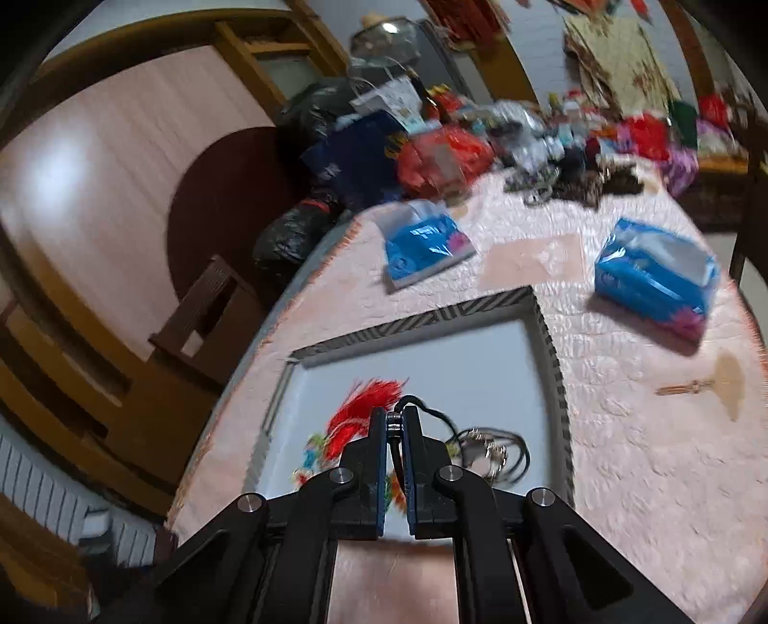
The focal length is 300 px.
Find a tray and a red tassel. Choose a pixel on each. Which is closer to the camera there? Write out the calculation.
Tray: at (481, 360), depth ≈ 28.4 cm
Red tassel: at (350, 421), depth ≈ 31.5 cm
Compare the depths: 28.4 < 31.5
Answer: tray
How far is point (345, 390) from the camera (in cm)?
35.6
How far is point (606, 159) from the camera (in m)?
0.33
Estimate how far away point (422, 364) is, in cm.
32.0
